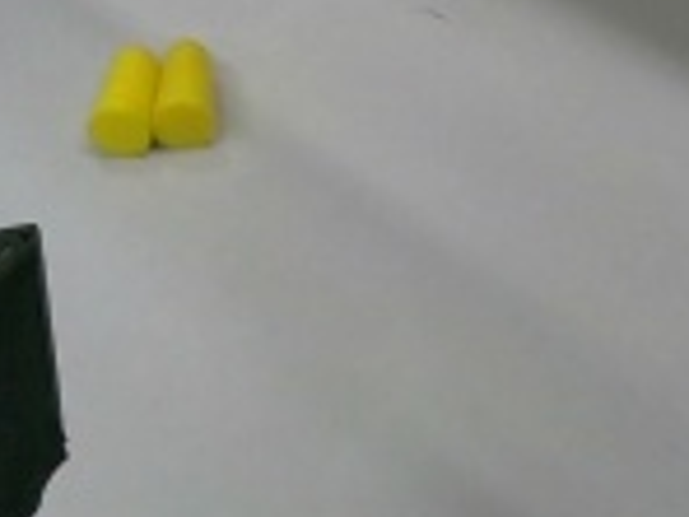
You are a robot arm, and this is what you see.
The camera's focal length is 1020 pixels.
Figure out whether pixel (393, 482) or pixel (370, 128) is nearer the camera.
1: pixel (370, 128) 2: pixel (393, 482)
2
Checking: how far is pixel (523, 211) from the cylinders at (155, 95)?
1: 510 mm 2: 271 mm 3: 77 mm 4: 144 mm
3
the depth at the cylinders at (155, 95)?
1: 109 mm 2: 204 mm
2
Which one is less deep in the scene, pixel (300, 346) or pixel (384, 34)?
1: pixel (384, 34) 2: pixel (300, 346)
2
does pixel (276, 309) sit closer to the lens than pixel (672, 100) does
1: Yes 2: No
1
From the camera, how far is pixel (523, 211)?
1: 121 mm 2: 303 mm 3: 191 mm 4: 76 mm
3
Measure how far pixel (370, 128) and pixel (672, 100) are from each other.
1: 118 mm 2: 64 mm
2
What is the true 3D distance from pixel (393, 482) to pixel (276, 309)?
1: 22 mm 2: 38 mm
2
